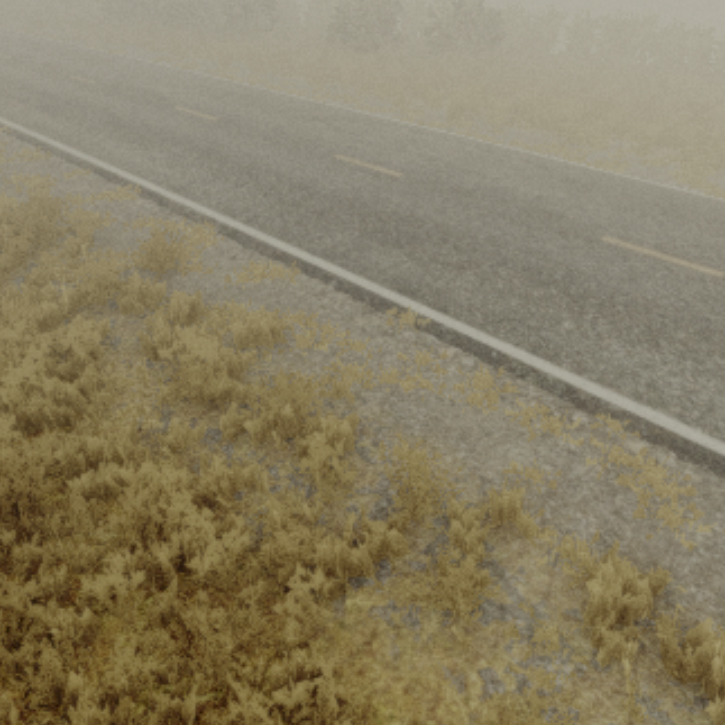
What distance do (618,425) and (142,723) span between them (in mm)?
5011

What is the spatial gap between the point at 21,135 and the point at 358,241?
987 centimetres

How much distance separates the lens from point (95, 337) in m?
8.06

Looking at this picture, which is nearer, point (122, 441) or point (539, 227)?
point (122, 441)

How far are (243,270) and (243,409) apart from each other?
3.82 m

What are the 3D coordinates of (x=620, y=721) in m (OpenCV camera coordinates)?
(1.64, 2.27, 5.03)

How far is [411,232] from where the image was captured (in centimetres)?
1117

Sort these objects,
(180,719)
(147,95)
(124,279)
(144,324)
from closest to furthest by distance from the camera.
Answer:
(180,719), (144,324), (124,279), (147,95)

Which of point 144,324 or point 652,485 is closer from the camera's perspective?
point 652,485

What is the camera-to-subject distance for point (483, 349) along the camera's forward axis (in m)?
8.58

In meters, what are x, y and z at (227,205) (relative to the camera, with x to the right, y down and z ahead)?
(-2.35, -2.76, 12.11)

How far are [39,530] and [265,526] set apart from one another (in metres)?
2.02

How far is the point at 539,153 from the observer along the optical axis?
15787mm

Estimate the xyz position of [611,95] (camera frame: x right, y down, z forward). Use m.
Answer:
(7.18, -7.82, 20.49)

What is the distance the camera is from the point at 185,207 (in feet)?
39.8

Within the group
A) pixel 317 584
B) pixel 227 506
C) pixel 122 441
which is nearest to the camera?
pixel 317 584

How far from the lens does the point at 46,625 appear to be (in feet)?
17.3

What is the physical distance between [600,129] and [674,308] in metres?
9.39

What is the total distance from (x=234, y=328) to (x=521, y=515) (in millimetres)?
3970

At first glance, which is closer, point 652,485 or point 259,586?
point 259,586

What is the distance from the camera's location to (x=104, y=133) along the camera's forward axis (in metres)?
15.6

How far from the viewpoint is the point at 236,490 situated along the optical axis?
668cm

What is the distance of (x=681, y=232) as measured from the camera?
11.4 meters
